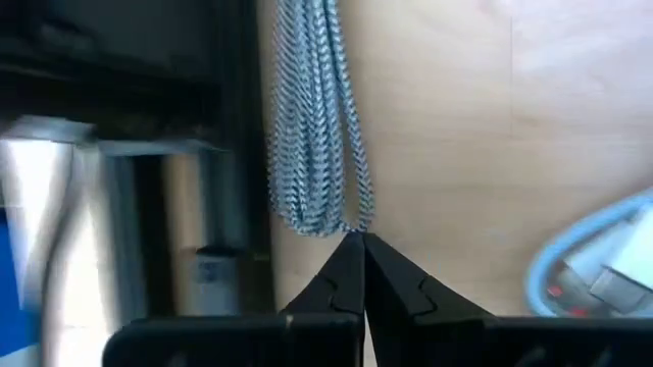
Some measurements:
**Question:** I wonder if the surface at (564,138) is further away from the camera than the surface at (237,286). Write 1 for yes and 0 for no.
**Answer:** 0

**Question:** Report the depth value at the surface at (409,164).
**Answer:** 4.1 inches

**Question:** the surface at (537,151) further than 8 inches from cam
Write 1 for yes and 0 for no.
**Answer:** 0

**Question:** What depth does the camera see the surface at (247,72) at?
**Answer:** 3.7 inches

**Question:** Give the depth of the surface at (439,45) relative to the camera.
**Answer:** 3.8 inches

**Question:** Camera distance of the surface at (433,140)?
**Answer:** 4.0 inches

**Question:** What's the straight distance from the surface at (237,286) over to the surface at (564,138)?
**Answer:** 4.4 inches

